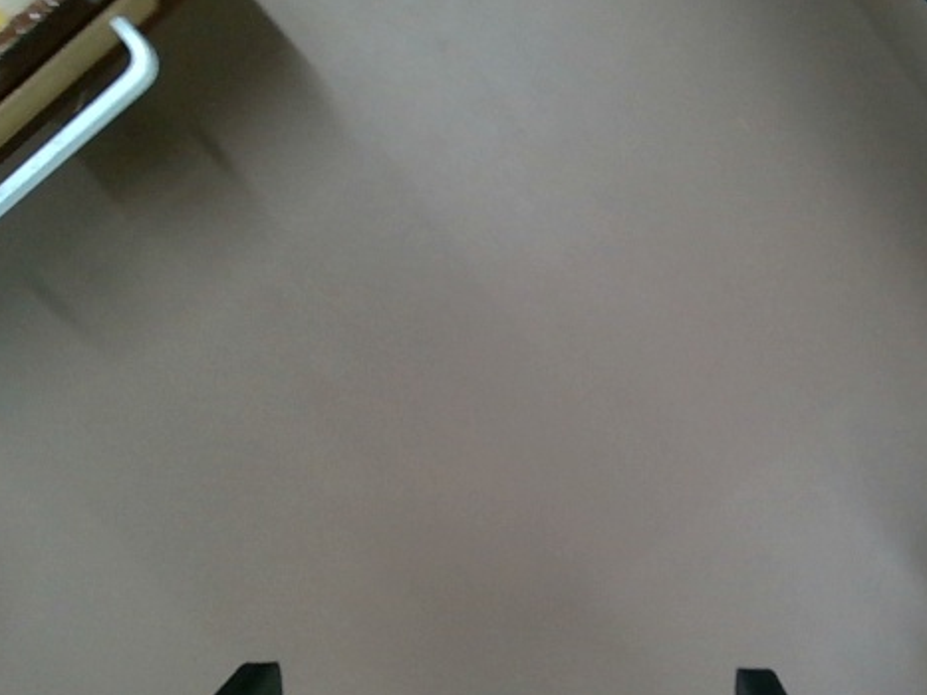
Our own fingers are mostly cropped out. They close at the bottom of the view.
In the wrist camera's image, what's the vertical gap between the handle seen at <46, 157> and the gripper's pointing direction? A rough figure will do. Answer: 167 mm up
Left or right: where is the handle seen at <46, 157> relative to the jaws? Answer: left
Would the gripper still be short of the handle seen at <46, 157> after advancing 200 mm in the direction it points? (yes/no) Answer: yes
